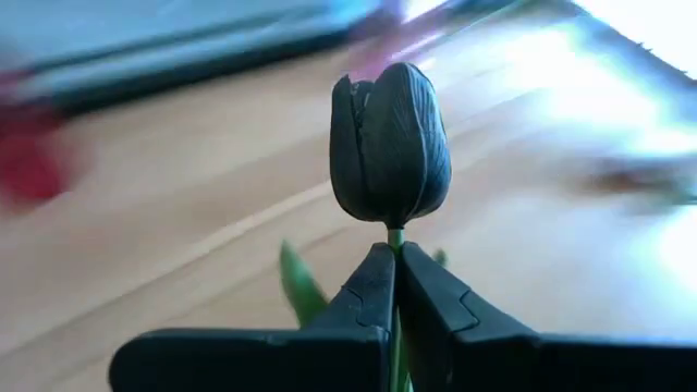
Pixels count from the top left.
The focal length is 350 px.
In reality, the near-black tulip is 4cm wide.
In camera coordinates, the near-black tulip has a depth of 10cm.
